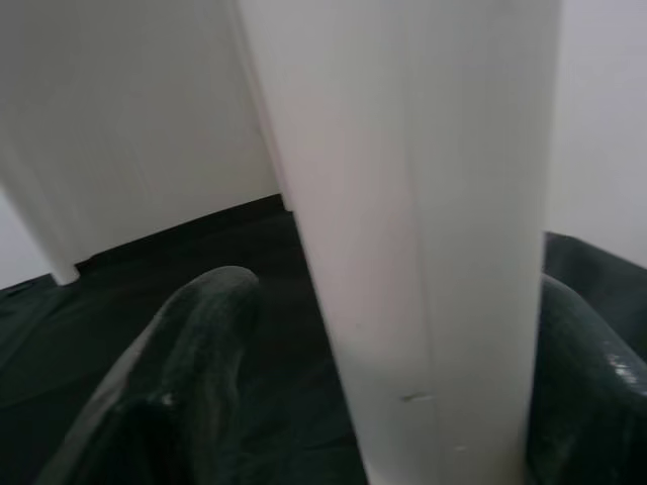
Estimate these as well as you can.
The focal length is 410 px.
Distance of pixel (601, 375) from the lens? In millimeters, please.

The camera is 57 mm from pixel (601, 375).

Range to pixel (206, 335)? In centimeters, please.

Maybe 6.6 cm.

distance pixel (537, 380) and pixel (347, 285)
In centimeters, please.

They're about 3.5 cm apart.

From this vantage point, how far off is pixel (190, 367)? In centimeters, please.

The depth is 6.1 cm.

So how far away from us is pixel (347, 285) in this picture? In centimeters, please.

Somewhere near 6.1 cm.

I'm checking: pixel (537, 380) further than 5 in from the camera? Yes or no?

No.

